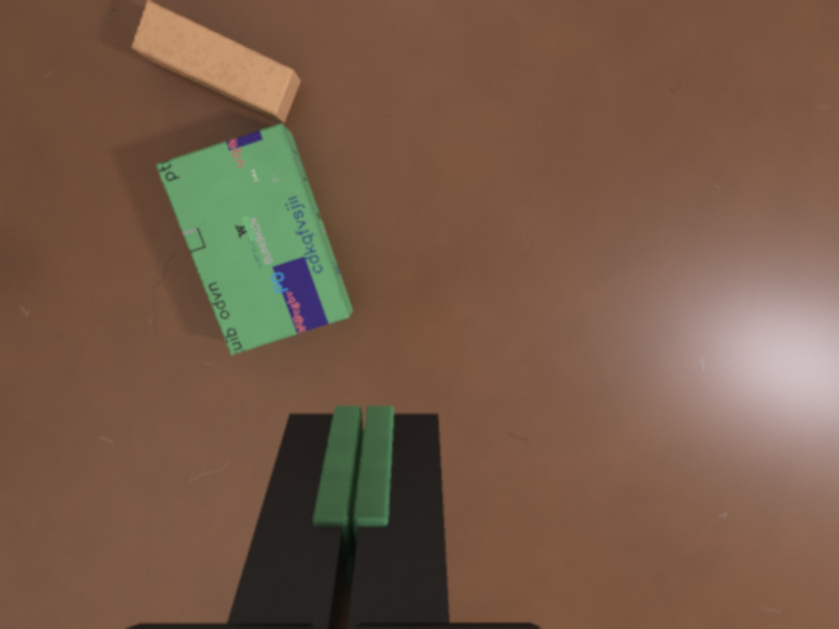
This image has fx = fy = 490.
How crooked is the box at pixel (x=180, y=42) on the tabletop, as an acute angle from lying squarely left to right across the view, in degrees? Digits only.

24

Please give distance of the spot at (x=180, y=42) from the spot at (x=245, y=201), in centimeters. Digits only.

5.9

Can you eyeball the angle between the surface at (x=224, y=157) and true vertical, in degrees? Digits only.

90

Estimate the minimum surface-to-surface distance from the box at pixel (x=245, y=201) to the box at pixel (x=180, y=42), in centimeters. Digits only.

0.4

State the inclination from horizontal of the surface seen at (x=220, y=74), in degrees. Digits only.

0

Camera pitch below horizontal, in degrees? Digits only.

80

